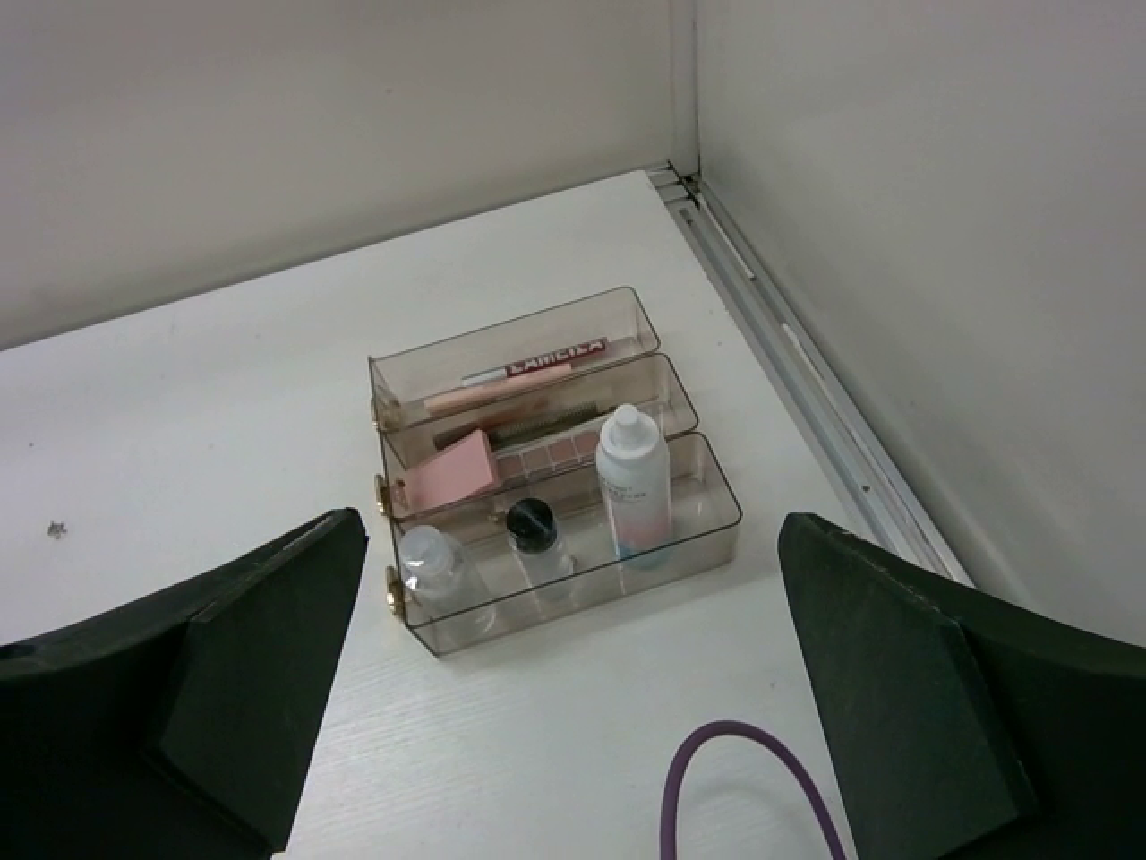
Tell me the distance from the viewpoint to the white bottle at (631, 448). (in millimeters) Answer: 397 mm.
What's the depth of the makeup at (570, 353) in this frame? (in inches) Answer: Maybe 24.1 in.
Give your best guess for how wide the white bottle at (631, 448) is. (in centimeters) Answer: Best guess: 4.0 cm.
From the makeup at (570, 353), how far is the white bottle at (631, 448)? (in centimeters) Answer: It's about 23.0 cm.
